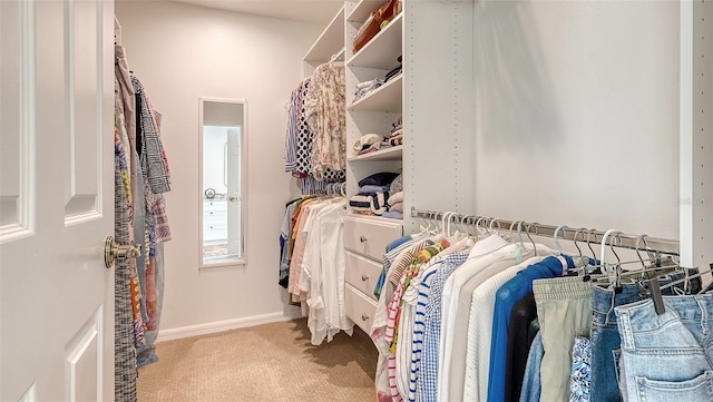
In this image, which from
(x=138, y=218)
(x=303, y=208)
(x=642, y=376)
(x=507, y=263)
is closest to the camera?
(x=642, y=376)

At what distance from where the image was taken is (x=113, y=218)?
2.99ft

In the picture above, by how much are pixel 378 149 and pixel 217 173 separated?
1.67 m

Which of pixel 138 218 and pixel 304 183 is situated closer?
pixel 138 218

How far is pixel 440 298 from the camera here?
1020 mm

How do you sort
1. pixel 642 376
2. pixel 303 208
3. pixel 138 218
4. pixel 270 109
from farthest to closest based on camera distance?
pixel 270 109
pixel 303 208
pixel 138 218
pixel 642 376

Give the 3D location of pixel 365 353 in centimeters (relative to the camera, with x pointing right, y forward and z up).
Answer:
(6, 255, -104)

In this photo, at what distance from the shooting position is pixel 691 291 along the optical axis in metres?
0.76

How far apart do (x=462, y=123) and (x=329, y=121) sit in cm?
100

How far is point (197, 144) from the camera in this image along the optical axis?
293cm

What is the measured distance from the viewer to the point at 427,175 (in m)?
1.61

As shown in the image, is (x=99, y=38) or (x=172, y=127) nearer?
(x=99, y=38)

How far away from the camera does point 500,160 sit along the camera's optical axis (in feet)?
5.15

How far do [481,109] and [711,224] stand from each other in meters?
1.07

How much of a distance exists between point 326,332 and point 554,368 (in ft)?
5.89

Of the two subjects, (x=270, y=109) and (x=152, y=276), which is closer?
(x=152, y=276)

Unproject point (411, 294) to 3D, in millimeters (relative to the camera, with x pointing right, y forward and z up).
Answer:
(167, 1135, -283)

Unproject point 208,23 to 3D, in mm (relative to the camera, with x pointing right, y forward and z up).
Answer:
(-1158, 2943, 1390)

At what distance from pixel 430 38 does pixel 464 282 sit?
111 centimetres

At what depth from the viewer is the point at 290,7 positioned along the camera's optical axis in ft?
9.61

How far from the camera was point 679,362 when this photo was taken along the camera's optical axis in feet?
1.98

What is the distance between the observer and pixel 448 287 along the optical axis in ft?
3.22

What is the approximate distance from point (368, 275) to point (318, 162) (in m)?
0.96
